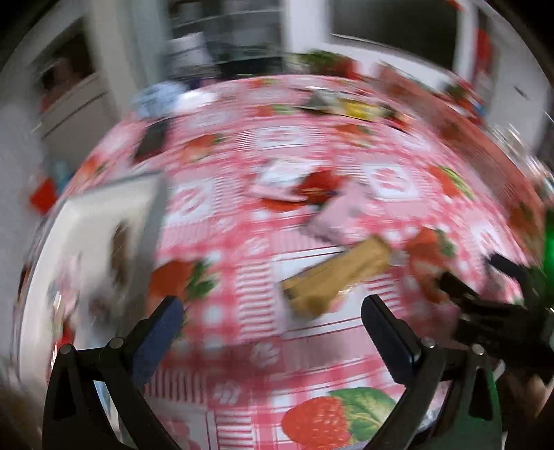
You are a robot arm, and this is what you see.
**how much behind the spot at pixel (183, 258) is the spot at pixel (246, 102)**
Something like 23.1 cm.

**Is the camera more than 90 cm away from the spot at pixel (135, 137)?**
nope

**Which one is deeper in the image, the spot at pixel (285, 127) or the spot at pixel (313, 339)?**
Farther: the spot at pixel (285, 127)

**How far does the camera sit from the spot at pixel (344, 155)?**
Approximately 26.9 cm.

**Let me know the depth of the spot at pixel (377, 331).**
Looks like 8.6 cm.

